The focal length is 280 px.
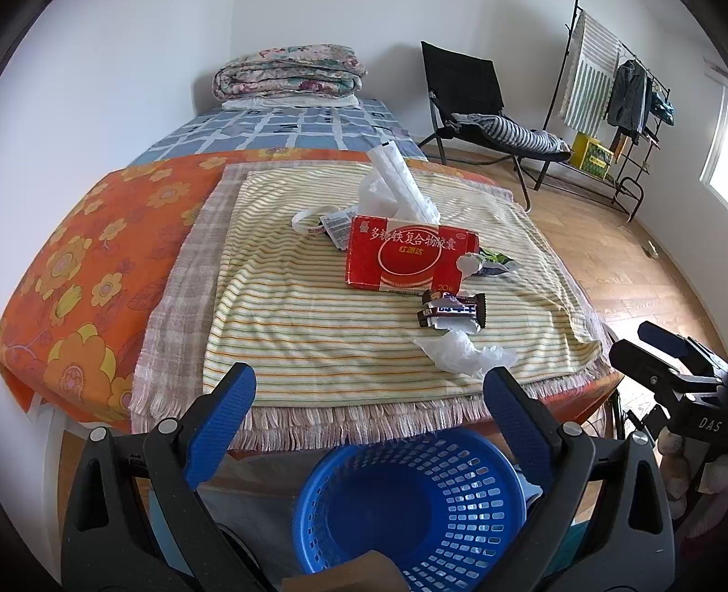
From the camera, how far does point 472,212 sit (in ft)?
1.649

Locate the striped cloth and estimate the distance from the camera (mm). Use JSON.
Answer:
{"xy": [319, 291], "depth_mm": 317}

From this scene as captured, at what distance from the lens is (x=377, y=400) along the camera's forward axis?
0.244 meters

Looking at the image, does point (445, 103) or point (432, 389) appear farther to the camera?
point (445, 103)

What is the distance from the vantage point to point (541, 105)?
1453mm

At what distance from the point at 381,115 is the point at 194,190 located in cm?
98.7

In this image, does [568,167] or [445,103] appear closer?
[445,103]

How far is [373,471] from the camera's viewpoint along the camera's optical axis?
42.9 cm

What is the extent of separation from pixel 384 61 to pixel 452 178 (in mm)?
1432

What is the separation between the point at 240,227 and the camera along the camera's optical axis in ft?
1.218

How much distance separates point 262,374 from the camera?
0.246 meters

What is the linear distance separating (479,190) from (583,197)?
2066 millimetres

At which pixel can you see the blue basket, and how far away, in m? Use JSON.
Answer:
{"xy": [410, 508], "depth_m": 0.399}

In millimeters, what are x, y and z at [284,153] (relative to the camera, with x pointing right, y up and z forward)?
(-193, 343, 606)

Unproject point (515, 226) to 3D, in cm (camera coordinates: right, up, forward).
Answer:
(30.4, 13.8, 50.3)

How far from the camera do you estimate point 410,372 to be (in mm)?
268

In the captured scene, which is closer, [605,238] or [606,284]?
[606,284]

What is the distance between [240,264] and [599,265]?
5.194ft

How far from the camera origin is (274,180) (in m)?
0.467
